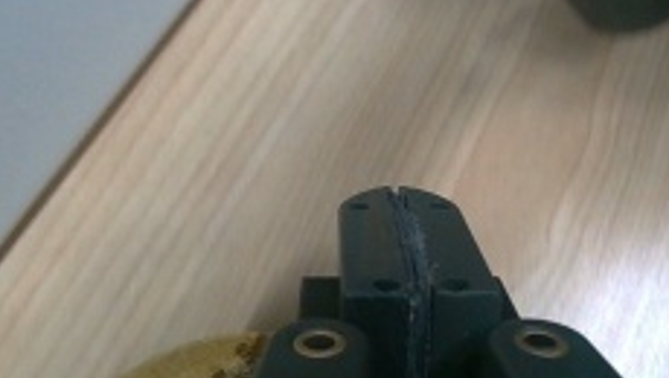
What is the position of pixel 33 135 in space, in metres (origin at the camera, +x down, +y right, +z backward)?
(-0.010, -0.059, -0.124)

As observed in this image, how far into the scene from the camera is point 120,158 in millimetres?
143

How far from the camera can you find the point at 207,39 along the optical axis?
0.523 feet

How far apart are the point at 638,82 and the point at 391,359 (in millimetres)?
111

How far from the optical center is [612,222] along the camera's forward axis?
5.35 inches

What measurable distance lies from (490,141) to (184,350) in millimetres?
86

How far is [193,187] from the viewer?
0.459 ft

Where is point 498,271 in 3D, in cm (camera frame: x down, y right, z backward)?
(1.7, 3.4, -13.0)

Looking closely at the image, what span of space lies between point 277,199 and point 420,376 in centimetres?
6.8

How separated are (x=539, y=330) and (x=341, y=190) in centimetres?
7.1

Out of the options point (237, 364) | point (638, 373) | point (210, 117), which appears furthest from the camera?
point (210, 117)

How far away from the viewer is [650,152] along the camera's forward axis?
14.4 cm

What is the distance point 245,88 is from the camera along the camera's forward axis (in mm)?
152

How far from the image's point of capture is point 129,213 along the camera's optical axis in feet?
0.449

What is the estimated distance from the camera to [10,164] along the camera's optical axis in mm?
121

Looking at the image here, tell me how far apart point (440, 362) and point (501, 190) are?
0.226 ft

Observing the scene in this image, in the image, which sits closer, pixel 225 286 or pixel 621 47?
pixel 225 286

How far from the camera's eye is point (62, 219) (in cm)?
13.6

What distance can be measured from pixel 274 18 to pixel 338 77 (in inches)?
0.96

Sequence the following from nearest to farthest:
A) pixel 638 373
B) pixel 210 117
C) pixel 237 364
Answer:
1. pixel 237 364
2. pixel 638 373
3. pixel 210 117

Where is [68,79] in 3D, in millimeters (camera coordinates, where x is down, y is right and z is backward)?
(-22, -54, -128)

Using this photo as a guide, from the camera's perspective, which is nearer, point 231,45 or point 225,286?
point 225,286
